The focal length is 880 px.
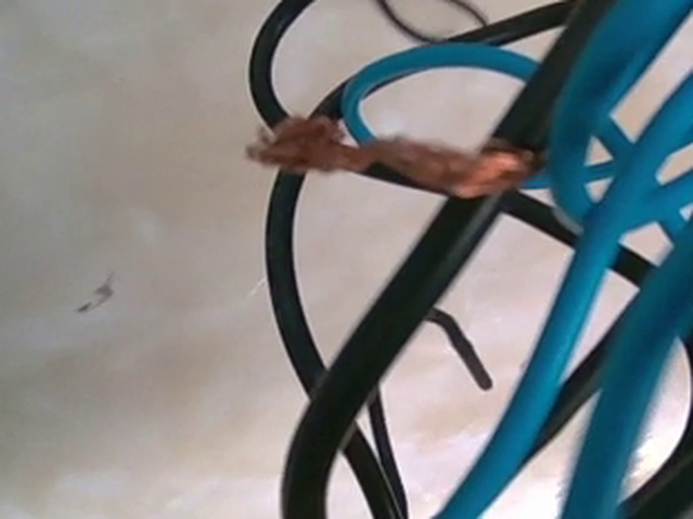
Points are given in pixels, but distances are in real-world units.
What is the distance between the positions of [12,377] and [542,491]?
0.12 m

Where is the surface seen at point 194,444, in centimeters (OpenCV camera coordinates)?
(-3.1, 3.9, 18.5)

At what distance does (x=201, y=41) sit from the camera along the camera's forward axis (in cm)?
18.9

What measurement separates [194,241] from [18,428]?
0.169ft

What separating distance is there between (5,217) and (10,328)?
0.02 metres

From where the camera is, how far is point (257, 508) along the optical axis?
186 mm

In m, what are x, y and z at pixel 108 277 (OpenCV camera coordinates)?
(-0.049, 0.004, 0.183)

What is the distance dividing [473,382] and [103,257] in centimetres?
8.4

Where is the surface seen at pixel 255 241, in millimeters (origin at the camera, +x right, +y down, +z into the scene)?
(-19, -4, 189)

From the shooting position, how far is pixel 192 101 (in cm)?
18.8

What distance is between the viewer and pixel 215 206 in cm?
18.8

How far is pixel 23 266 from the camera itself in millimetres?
181

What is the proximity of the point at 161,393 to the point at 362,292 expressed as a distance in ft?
0.15

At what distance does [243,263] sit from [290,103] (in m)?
0.04

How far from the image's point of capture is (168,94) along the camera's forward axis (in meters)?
0.19

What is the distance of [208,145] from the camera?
0.617 feet

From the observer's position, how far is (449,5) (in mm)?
199

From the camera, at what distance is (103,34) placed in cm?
18.5
